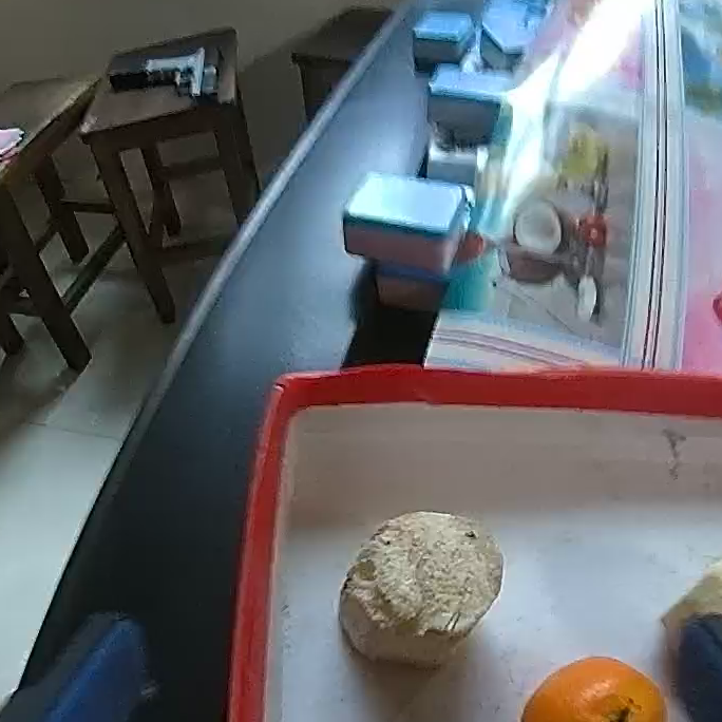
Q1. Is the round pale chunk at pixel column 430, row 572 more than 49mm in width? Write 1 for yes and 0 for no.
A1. 0

